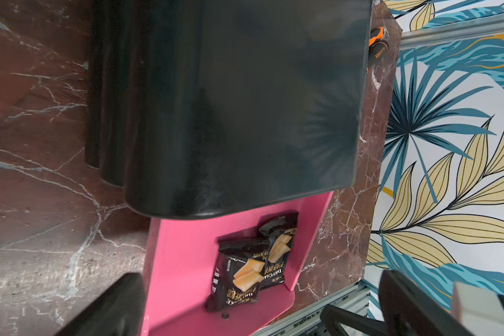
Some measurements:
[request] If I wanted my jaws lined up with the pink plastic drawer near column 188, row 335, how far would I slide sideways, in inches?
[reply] 2.4 inches left or so.
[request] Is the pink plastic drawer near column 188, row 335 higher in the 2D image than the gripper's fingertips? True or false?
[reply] False.
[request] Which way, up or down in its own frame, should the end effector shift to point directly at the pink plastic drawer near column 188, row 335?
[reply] Move down.
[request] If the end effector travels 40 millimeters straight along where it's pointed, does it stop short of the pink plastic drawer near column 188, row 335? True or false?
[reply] true
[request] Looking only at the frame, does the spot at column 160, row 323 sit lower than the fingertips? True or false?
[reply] True.
